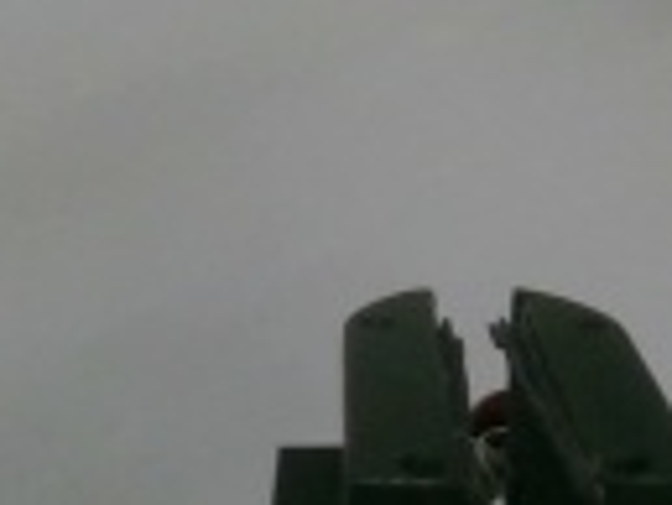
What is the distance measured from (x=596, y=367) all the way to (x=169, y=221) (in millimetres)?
126

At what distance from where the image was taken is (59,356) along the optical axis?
19.1 cm

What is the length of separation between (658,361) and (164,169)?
9.6cm

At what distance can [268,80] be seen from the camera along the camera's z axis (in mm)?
225

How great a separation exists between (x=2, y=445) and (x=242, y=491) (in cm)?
4.0

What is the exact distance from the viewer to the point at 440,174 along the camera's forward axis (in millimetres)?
214

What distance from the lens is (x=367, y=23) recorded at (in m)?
0.235

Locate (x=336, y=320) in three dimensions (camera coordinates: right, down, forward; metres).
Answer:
(0.000, 0.012, 0.196)

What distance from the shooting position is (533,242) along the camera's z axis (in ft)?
0.677

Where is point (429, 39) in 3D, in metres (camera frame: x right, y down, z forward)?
(0.019, -0.043, 0.233)

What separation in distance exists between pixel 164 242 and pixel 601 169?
0.274ft

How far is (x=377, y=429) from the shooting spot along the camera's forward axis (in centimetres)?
8.4

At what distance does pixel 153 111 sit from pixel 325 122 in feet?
0.108

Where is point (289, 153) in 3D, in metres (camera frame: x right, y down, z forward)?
(-0.009, -0.018, 0.216)

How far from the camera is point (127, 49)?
229 mm

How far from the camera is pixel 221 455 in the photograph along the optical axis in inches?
7.15

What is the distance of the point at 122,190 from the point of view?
0.688 feet

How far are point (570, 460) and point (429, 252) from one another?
0.125 metres
